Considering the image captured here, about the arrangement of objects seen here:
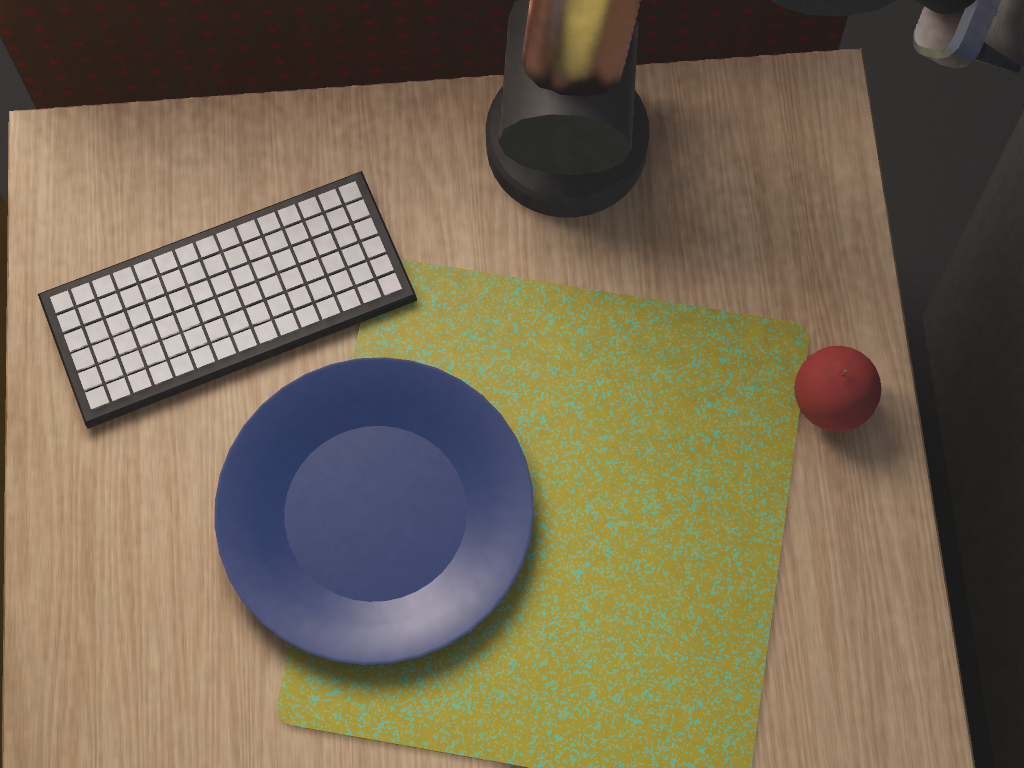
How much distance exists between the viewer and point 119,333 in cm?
168.8

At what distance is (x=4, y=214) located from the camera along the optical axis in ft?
6.456

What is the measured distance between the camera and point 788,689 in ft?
5.232

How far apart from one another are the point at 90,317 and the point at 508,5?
485 millimetres

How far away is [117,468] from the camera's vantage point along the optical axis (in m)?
1.665

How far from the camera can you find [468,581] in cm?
161.4

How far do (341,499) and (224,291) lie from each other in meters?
0.211

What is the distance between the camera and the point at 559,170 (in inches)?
66.02

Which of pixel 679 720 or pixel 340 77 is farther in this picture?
pixel 340 77

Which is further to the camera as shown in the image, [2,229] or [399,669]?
[2,229]

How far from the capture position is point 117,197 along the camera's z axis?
5.745ft

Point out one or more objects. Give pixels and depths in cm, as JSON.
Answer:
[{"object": "plate", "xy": [374, 511], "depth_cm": 164.2}]

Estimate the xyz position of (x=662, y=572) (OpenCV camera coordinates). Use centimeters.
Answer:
(12.4, 15.5, 162.6)

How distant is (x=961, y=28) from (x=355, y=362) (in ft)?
1.871

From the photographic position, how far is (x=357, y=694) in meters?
1.594

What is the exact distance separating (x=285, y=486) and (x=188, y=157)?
0.326m

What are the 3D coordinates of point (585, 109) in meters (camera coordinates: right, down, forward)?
(0.059, -0.221, 1.586)

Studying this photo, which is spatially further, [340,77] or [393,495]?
[340,77]
